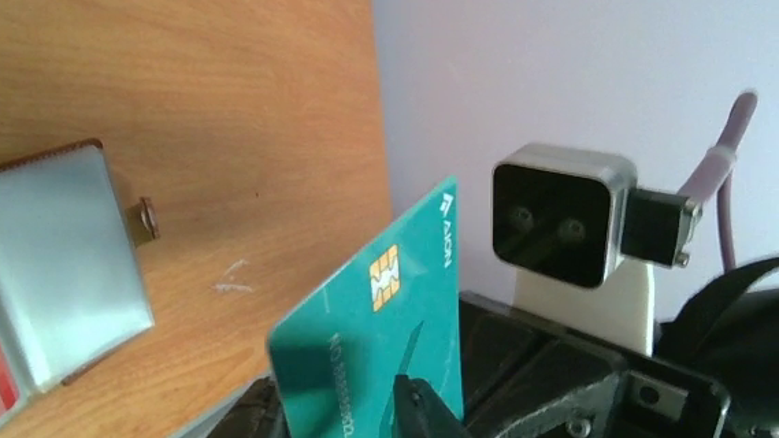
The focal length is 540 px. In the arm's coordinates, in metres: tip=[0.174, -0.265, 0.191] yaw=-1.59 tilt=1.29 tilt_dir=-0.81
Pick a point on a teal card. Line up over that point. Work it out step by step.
Teal card: at (382, 320)
Where the gripper would land: (340, 407)
Gap right in the image ≈ 0.005 m
Gap up in the image ≈ 0.015 m
Image right, in the arm's axes = (cos(yaw), sin(yaw)) = (cos(-1.59), sin(-1.59)) = (-0.019, -1.000)
Image up, in the arm's axes = (-sin(yaw), cos(yaw)) = (1.000, -0.019)
Move = gap right · image right + gap up · image up = 0.005 · (-0.019, -1.000) + 0.015 · (1.000, -0.019) = (0.015, -0.005) m
Goal = tip + move = (0.174, -0.265) + (0.015, -0.005) = (0.189, -0.270) m
Distance to move = √(0.015² + (-0.005)²) = 0.016 m
Lined up before moving (within 0.02 m)? 0.016 < 0.02, so yes
